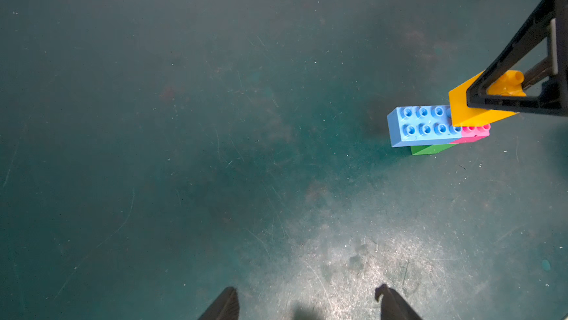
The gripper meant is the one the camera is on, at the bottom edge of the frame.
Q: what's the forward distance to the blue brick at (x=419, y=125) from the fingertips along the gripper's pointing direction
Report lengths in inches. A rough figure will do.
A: 6 inches in the pointing direction.
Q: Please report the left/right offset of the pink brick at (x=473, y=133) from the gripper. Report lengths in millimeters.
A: Approximately 158 millimeters to the right.
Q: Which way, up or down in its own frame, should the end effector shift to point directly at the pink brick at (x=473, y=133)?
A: It's up in the gripper's frame.
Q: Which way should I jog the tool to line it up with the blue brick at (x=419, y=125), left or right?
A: Right, that's it.
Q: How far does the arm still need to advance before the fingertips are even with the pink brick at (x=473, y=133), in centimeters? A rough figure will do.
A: Around 14 centimeters to go.
